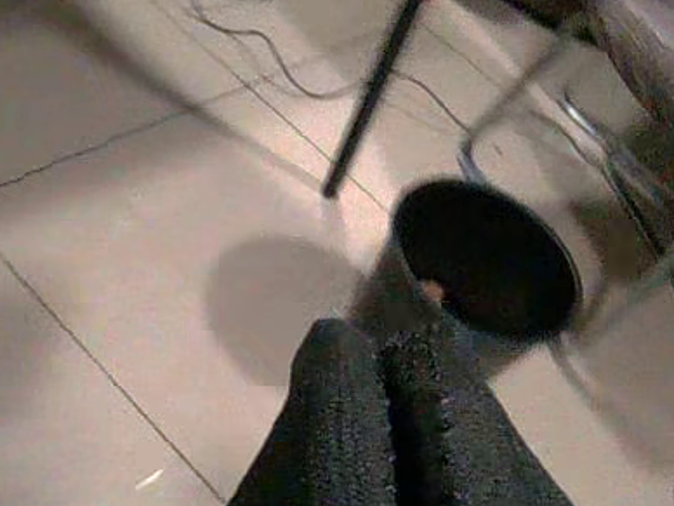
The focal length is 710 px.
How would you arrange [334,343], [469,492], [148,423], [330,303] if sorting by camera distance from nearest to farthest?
1. [469,492]
2. [334,343]
3. [148,423]
4. [330,303]

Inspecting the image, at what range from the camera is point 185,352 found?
93.6cm

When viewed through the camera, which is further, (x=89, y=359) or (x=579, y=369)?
(x=579, y=369)

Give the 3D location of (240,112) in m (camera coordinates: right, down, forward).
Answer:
(-0.170, -0.245, 1.255)

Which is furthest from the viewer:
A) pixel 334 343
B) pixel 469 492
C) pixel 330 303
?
pixel 330 303

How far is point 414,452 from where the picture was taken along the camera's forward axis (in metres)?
0.07

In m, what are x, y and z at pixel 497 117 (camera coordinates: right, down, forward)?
(0.296, -0.249, 1.326)

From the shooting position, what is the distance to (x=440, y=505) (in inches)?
2.38

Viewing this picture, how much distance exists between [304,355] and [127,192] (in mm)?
1033

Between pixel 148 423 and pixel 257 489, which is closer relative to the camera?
pixel 257 489

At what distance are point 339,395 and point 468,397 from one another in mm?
13

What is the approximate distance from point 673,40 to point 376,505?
1.08 meters

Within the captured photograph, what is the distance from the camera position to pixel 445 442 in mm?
65

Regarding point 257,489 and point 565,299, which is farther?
point 565,299

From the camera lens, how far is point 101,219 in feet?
3.34

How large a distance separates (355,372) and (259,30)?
4.692ft

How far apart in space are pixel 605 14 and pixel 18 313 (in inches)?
36.19

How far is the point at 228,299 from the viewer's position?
39.51 inches

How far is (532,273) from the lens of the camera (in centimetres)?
95.0

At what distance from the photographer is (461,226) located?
3.187 ft

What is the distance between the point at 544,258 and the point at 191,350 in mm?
483

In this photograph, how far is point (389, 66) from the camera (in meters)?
1.00

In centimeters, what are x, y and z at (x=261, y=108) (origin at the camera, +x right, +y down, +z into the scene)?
(-13.6, -25.6, 128.0)
